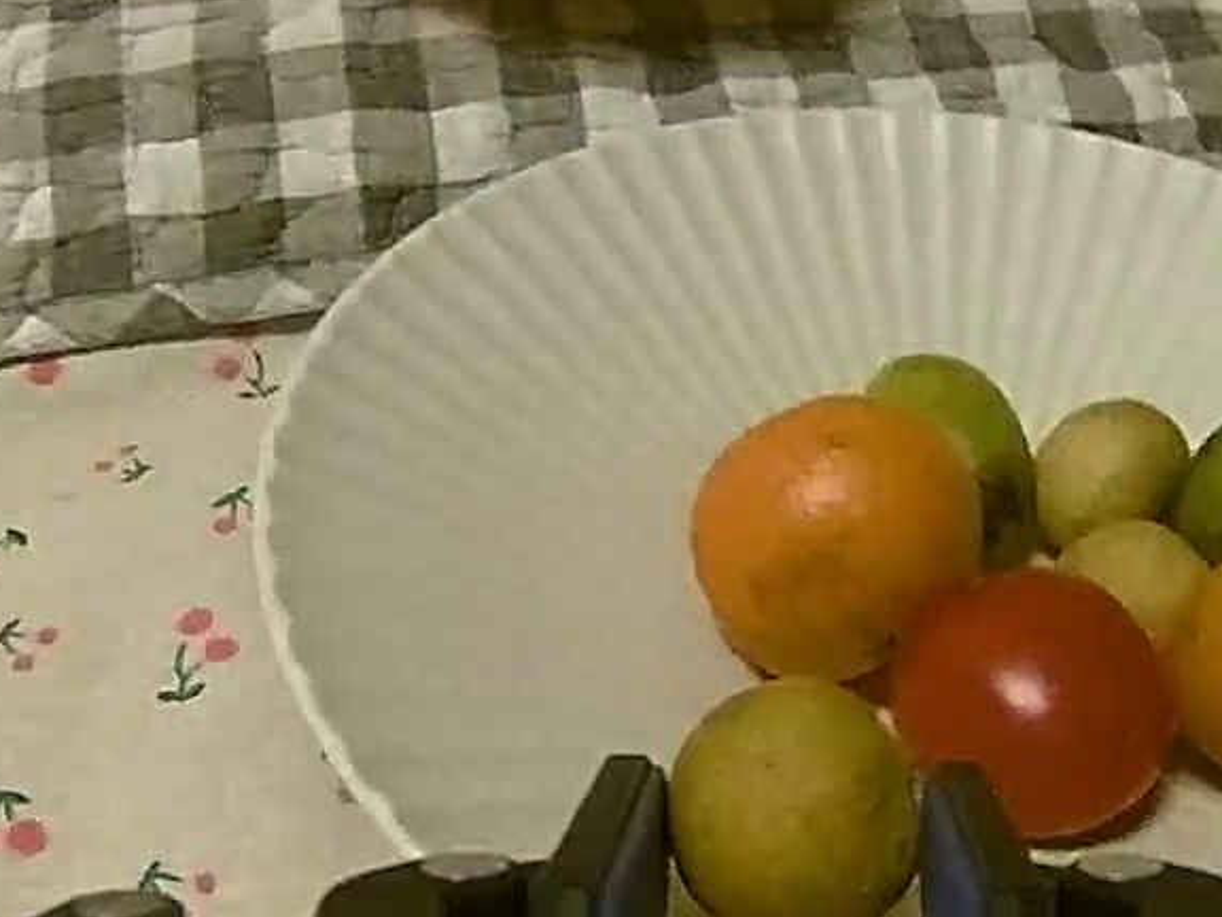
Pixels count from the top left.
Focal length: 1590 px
<question>is a 5 cm opening between the fingers too small for the yellow-green fruit at (792, 809)? Write 1 for yes and 0 for no.</question>
<answer>0</answer>
<question>Against the yellow-green fruit at (792, 809), is the white ribbed paper plate at (607, 359) nearer to or farther from the camera? Reply closer or farther.</question>
<answer>farther</answer>
<question>The yellow-green fruit at (792, 809) is where the white ribbed paper plate at (607, 359) has to end up. Which way does it move, left or right?</question>
<answer>right</answer>
<question>Assuming the yellow-green fruit at (792, 809) stays put, should the white ribbed paper plate at (607, 359) be carried down or up in the picture to reach it?</question>
<answer>down</answer>
